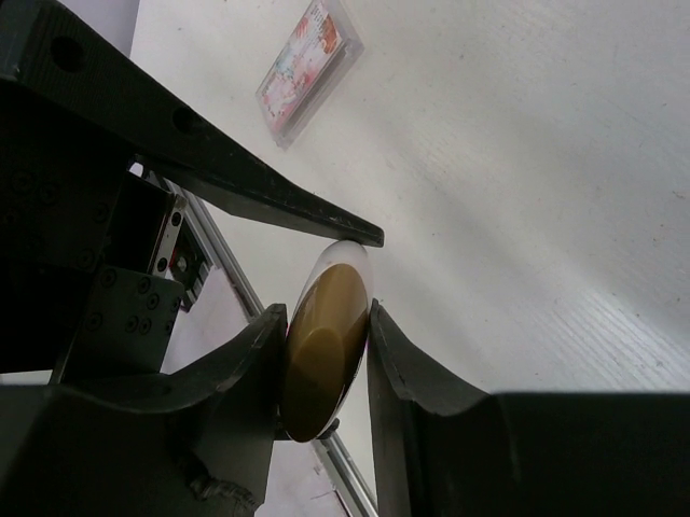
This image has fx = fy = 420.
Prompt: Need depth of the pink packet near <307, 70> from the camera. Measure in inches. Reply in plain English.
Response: Along the camera's viewing axis, the pink packet near <307, 70> is 13 inches out.

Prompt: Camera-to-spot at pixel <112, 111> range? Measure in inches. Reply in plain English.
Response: Relative to the camera, the spot at pixel <112, 111> sits at a depth of 4 inches.

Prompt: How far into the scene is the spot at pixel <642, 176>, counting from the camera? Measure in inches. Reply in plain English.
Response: The spot at pixel <642, 176> lies at roughly 8 inches from the camera.

